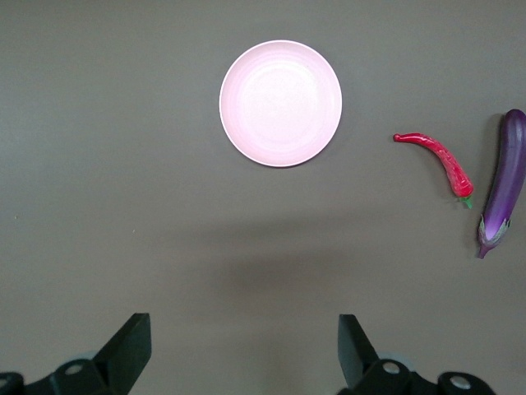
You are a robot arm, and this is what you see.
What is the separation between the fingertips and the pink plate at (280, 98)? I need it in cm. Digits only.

42.8

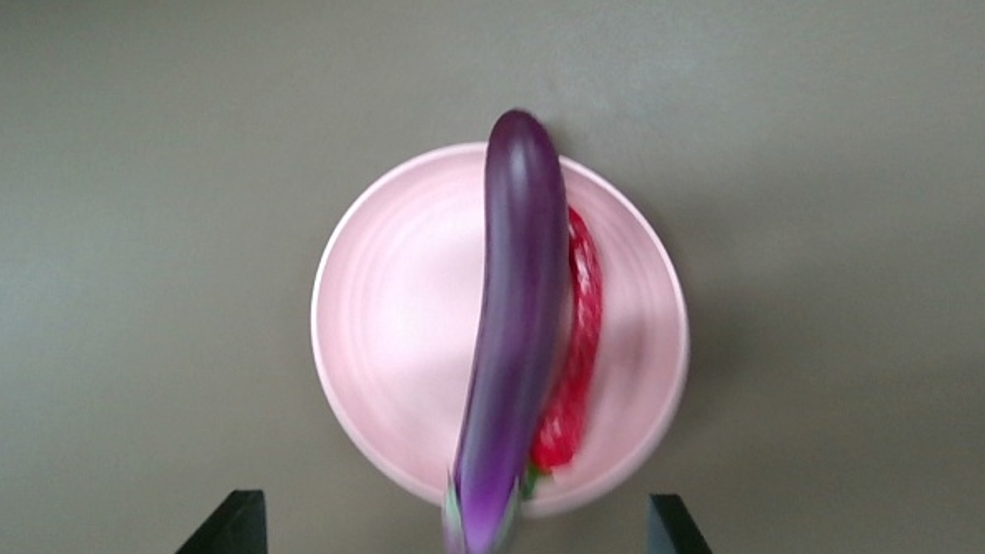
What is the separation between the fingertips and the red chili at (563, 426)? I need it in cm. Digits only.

17.4

